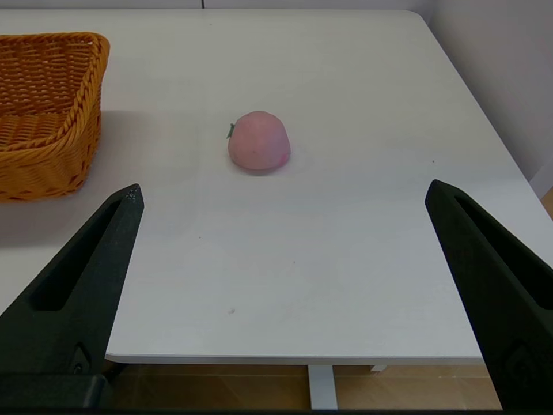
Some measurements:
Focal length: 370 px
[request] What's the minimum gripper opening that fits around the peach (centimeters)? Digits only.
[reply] 6.8
